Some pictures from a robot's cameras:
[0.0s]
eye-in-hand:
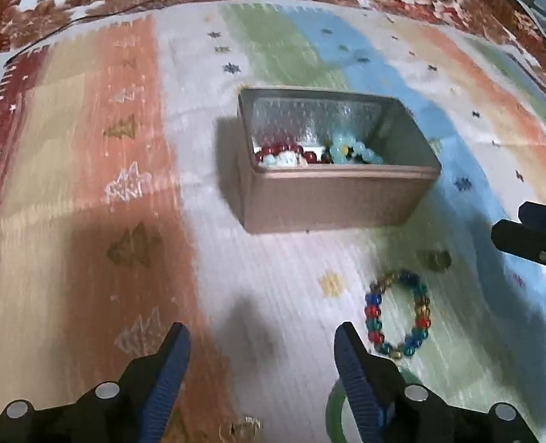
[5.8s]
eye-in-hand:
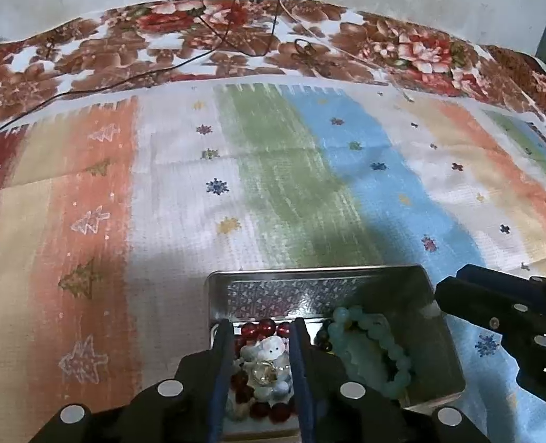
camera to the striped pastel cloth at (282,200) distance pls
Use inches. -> Roughly 12.7 in
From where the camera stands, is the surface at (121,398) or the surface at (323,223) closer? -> The surface at (121,398)
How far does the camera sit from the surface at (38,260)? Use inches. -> Roughly 9.3 in
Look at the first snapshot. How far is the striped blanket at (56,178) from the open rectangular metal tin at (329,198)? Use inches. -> Roughly 9.6 in
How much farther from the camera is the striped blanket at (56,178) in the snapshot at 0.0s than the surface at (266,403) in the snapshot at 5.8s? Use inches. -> 2.6 in
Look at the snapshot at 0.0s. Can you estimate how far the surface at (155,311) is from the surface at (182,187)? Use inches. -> Roughly 4.2 in
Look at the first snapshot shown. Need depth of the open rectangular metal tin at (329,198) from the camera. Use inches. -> Roughly 8.7 in
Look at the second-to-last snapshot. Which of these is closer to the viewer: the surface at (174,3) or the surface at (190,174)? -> The surface at (190,174)
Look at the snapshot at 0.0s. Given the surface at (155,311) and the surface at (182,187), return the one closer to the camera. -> The surface at (155,311)
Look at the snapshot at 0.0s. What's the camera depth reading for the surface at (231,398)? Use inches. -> Roughly 6.7 in
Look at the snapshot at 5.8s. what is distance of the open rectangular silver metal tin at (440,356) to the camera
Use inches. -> Roughly 6.6 in
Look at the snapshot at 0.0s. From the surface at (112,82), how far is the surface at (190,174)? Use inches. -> Roughly 7.7 in
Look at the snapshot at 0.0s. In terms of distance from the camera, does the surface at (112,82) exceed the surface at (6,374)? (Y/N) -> Y
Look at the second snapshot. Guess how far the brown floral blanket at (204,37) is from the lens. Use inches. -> Roughly 24.4 in
